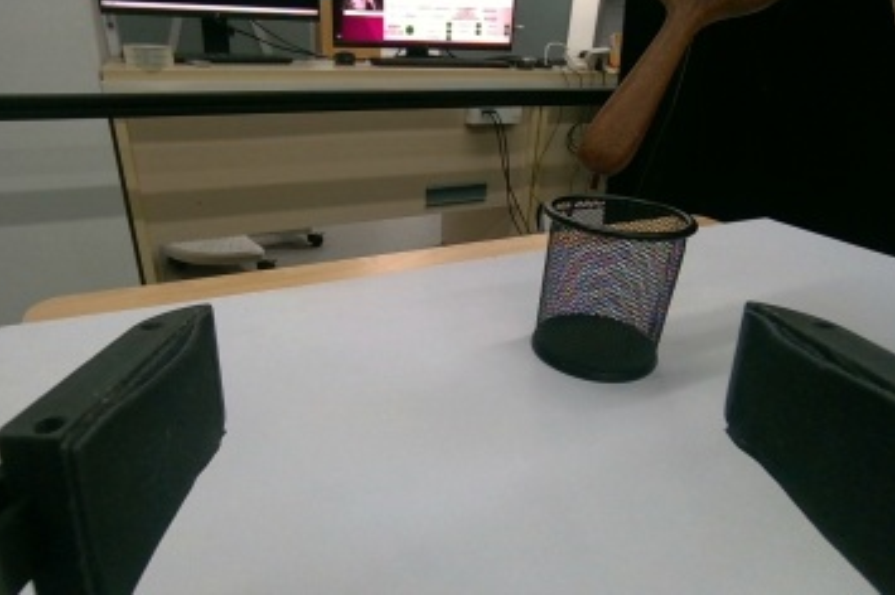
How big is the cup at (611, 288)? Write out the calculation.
Actual size ~ 12.2 cm
Endpoints: (601, 378), (623, 198)
Size in pixels = sqrt((623 - 601)**2 + (378 - 198)**2) = 181 px
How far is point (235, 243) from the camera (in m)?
1.940
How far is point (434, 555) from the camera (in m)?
0.216
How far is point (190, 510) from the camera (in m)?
0.233
